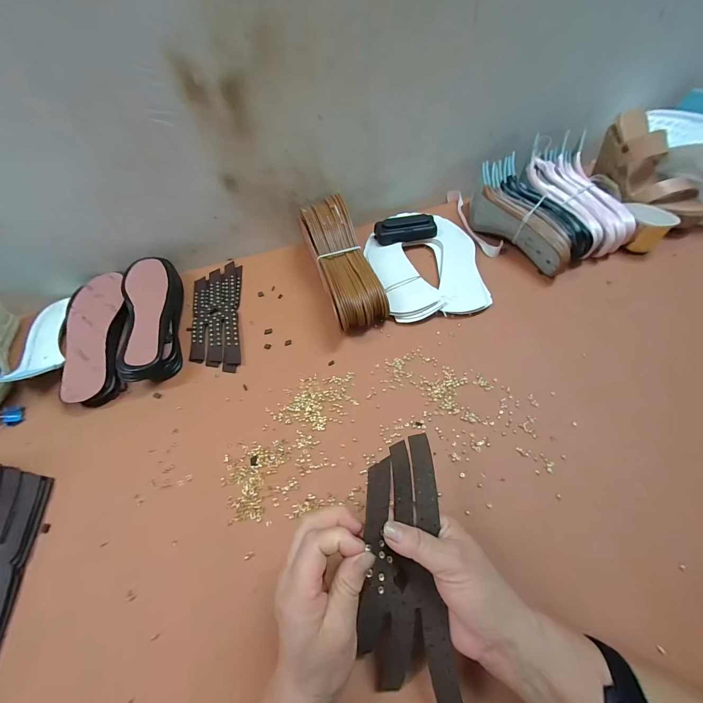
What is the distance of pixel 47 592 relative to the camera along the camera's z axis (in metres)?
0.305

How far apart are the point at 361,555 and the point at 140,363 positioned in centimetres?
35.1

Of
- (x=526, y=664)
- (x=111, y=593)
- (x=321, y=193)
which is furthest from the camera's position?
(x=321, y=193)

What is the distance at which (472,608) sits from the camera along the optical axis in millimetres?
214

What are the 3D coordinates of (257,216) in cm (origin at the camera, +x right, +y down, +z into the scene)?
(-16.3, -23.2, 53.8)

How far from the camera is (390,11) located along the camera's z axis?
403 millimetres

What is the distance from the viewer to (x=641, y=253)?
51.8cm

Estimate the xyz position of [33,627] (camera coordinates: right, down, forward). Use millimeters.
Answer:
(-297, 258, 292)

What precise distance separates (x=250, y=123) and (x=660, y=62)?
101.4 cm

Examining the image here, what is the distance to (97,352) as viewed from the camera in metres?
0.440

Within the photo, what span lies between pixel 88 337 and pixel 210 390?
206mm

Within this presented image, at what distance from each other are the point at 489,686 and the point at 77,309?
0.675 metres

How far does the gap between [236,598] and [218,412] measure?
20.1 centimetres

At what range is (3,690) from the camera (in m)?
0.272

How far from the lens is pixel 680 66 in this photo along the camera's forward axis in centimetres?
73.5

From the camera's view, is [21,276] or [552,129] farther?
[552,129]

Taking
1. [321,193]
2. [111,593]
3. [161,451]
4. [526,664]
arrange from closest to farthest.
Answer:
[526,664] → [111,593] → [161,451] → [321,193]

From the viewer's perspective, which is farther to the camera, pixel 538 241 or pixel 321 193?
pixel 321 193

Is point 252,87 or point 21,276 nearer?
point 252,87

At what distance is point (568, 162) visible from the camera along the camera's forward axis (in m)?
0.543

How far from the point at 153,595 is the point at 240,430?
17.1 cm

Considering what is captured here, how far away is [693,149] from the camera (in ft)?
1.786

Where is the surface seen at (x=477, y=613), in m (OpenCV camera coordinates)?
(0.086, 0.179, 0.214)
